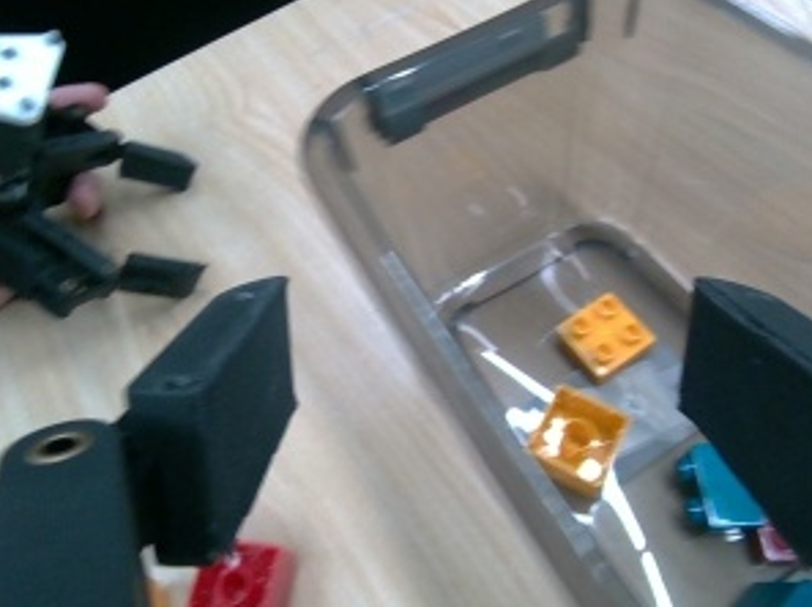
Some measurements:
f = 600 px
(1) Moving your eyes downward from the top of the picture, which do you hit first: the orange hollow plastic brick at [608, 337] or the red square plastic building brick at [250, 581]?
Solution: the orange hollow plastic brick
(2) Which side should I shove the red square plastic building brick at [250, 581] from, right or left, so it slides out of the frame across the more distant side edge?
Solution: left
(3) If the photo is revealed on screen with an upward wipe, which of the red square plastic building brick at [250, 581] or the orange hollow plastic brick at [608, 337] shows up first?
Solution: the red square plastic building brick
(4) From the camera's perspective, is 'to the left of the red square plastic building brick at [250, 581]' a wrong description of where the orange hollow plastic brick at [608, 337] is?
Solution: yes
